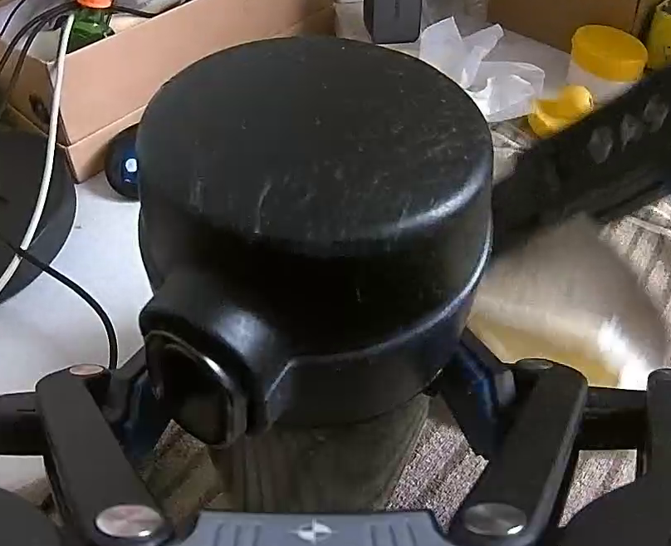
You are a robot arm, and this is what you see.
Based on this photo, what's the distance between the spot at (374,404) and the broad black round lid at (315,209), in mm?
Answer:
37 millimetres
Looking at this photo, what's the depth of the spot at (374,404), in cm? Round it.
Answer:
10 centimetres
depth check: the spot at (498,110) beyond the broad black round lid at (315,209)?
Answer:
yes
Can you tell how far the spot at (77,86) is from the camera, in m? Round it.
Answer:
0.35 metres
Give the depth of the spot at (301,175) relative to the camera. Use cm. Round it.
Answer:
9 centimetres
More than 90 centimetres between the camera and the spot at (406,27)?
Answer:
no
